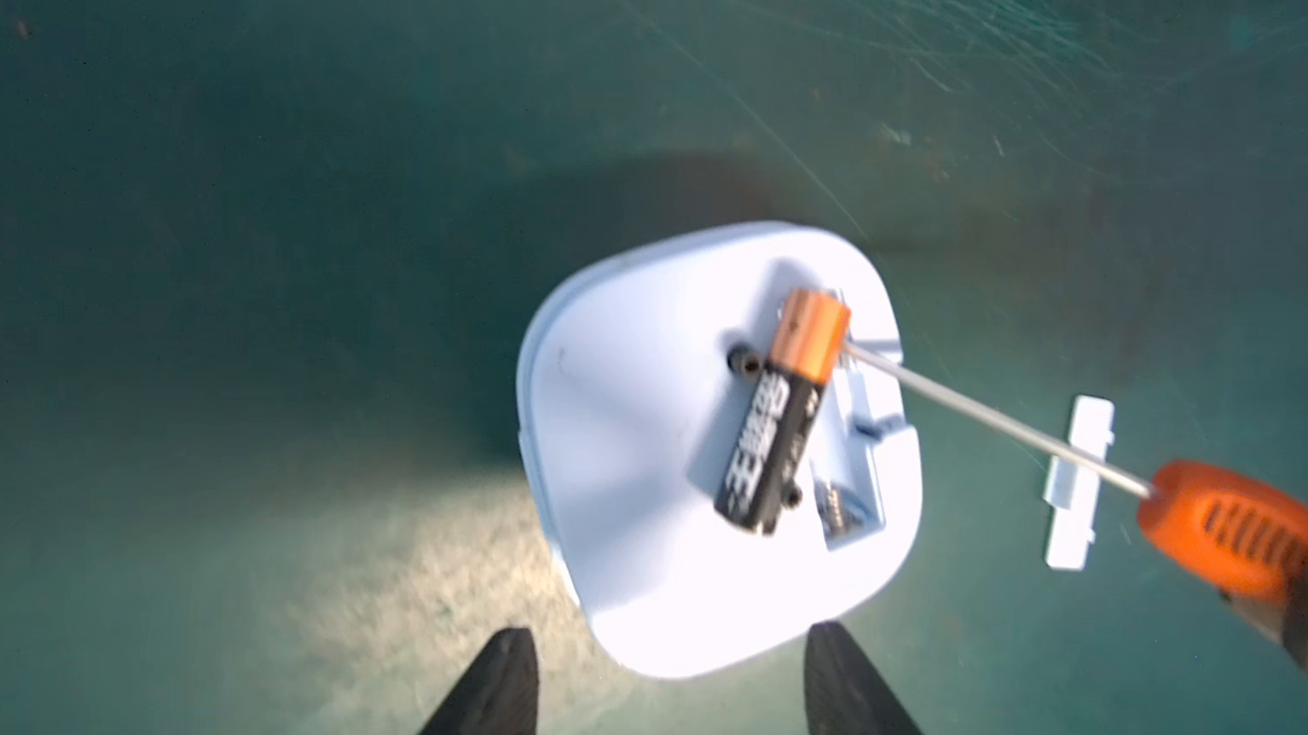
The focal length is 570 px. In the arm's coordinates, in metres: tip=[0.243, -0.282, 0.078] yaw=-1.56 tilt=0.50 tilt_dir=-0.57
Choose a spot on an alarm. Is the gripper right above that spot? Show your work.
Alarm: at (628, 428)
Spot straight below the gripper: (639, 552)
Offset right in the picture ~ -0.002 m
Offset up in the picture ~ 0.025 m
Picture right, in the arm's axes = (cos(yaw), sin(yaw)) = (cos(-1.56), sin(-1.56)) = (0.011, -1.000)
Picture up, in the arm's axes = (-sin(yaw), cos(yaw)) = (1.000, 0.011)
Move = offset right * picture right + offset up * picture up = -0.002 * (0.011, -1.000) + 0.025 * (1.000, 0.011) = (0.025, 0.002) m
Target = tip + move = (0.243, -0.282) + (0.025, 0.002) = (0.268, -0.280) m
Distance to move = sqrt(0.025**2 + 0.002**2) = 0.025 m
Lined up (within 0.02 m)? 0.025 >= 0.02, so no
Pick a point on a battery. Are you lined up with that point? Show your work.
Battery: at (780, 417)
Spot straight below the gripper: (639, 552)
Offset right in the picture ~ 0.027 m
Offset up in the picture ~ 0.028 m
Picture right, in the arm's axes = (cos(yaw), sin(yaw)) = (cos(-1.56), sin(-1.56)) = (0.011, -1.000)
Picture up, in the arm's axes = (-sin(yaw), cos(yaw)) = (1.000, 0.011)
Move = offset right * picture right + offset up * picture up = 0.027 * (0.011, -1.000) + 0.028 * (1.000, 0.011) = (0.028, -0.027) m
Target = tip + move = (0.243, -0.282) + (0.028, -0.027) = (0.271, -0.309) m
Distance to move = sqrt(0.028**2 + (-0.027)**2) = 0.039 m
Lined up (within 0.02 m)? 0.039 >= 0.02, so no
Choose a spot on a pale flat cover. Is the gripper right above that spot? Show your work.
Pale flat cover: at (1076, 489)
Spot straight below the gripper: (639, 552)
Offset right in the picture ~ 0.167 m
Offset up in the picture ~ -0.018 m (as if seen from straight overhead; perspective puts the point's pixel above the landing spot)
Picture right, in the arm's axes = (cos(yaw), sin(yaw)) = (cos(-1.56), sin(-1.56)) = (0.011, -1.000)
Picture up, in the arm's axes = (-sin(yaw), cos(yaw)) = (1.000, 0.011)
Move = offset right * picture right + offset up * picture up = 0.167 * (0.011, -1.000) + (-0.018) * (1.000, 0.011) = (-0.016, -0.167) m
Target = tip + move = (0.243, -0.282) + (-0.016, -0.167) = (0.227, -0.449) m
Distance to move = sqrt((-0.016)**2 + (-0.167)**2) = 0.168 m
Lined up (within 0.02 m)? 0.168 >= 0.02, so no
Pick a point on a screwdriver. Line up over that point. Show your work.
Screwdriver: at (1232, 532)
Spot straight below the gripper: (639, 552)
Offset right in the picture ~ 0.092 m
Offset up in the picture ~ 0.014 m
Picture right, in the arm's axes = (cos(yaw), sin(yaw)) = (cos(-1.56), sin(-1.56)) = (0.011, -1.000)
Picture up, in the arm's axes = (-sin(yaw), cos(yaw)) = (1.000, 0.011)
Move = offset right * picture right + offset up * picture up = 0.092 * (0.011, -1.000) + 0.014 * (1.000, 0.011) = (0.015, -0.092) m
Target = tip + move = (0.243, -0.282) + (0.015, -0.092) = (0.258, -0.374) m
Distance to move = sqrt(0.015**2 + (-0.092)**2) = 0.093 m
Lined up before the move (within 0.02 m)? 0.093 >= 0.02, so no
